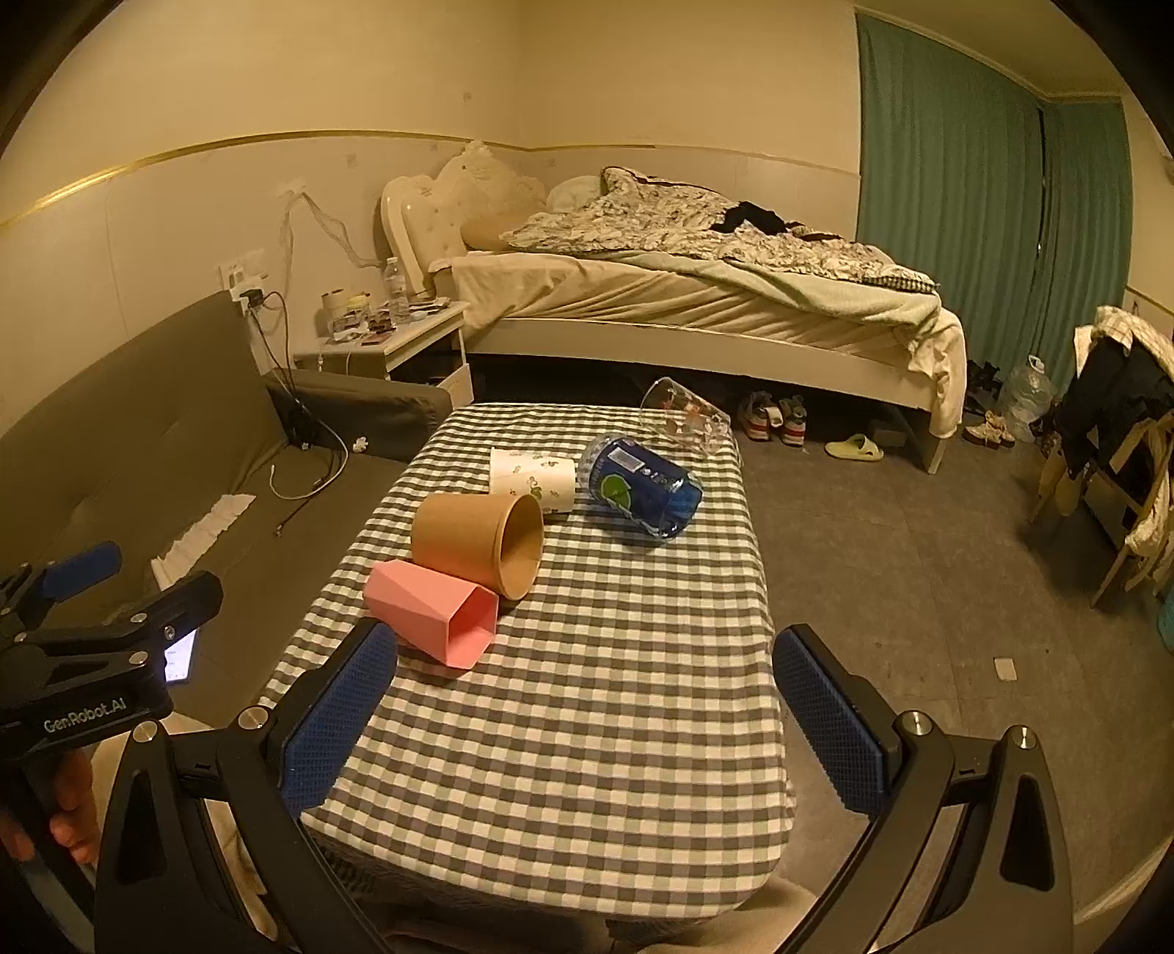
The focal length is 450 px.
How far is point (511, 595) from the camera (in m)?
0.359
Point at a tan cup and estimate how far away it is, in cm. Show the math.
Position in the image: (478, 538)
Opposite edges: (476, 582), (477, 494)
Apparent size = sqrt((477 - 476)^2 + (582 - 494)^2) = 88 px
Real size: about 7.0 cm
Distance = focal length * real size / apparent size = 450 * 7.0 / 88 = 35.8 cm
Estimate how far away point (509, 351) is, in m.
1.561
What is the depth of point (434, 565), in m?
0.341
